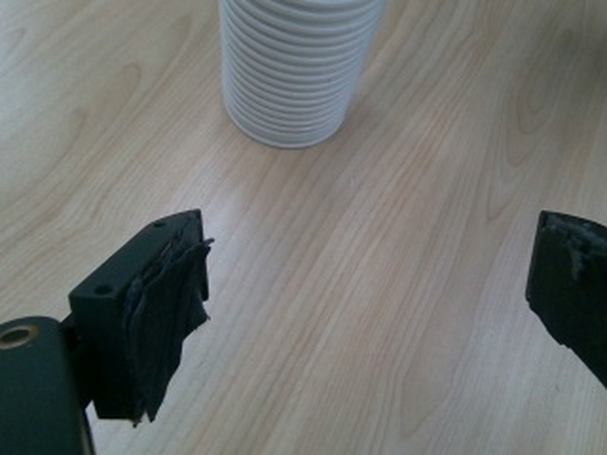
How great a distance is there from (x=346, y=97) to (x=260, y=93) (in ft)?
0.151

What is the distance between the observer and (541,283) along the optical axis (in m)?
0.077

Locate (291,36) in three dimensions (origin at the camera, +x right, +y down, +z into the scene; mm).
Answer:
(-5, -75, 163)

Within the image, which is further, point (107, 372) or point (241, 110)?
point (241, 110)

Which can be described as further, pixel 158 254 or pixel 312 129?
pixel 312 129

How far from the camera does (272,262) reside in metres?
0.205

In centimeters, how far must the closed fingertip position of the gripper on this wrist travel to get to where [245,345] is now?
9.8

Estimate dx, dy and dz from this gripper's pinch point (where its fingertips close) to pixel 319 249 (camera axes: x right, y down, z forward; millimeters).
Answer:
(-7, 4, 99)

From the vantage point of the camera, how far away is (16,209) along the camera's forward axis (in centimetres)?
19.9

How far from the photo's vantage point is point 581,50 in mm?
305

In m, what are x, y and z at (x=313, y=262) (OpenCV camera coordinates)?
(0.006, 0.018, 0.208)

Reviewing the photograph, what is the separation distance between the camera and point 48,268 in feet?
0.625

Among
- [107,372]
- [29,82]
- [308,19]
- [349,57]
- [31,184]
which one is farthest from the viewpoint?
[29,82]

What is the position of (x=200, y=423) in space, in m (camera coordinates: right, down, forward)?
(-0.043, 0.082, 0.173)

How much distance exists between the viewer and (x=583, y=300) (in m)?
0.065

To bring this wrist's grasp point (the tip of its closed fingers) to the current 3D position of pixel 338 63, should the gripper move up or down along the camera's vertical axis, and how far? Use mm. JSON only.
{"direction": "up", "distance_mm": 80}

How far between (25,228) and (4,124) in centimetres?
6.1

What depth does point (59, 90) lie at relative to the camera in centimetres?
22.8

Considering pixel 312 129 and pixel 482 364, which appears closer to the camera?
pixel 482 364

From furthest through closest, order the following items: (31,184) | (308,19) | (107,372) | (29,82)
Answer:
(29,82), (31,184), (308,19), (107,372)

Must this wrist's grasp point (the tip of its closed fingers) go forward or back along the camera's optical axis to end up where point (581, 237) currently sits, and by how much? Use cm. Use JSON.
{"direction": "back", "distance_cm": 4.6}

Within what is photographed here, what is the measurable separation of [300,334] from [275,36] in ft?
0.425

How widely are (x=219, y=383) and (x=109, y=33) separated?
0.210 m

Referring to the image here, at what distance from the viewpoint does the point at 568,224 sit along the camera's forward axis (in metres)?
0.071

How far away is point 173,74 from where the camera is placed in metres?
0.242

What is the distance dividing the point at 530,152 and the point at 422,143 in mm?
74

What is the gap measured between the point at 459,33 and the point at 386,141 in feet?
0.395
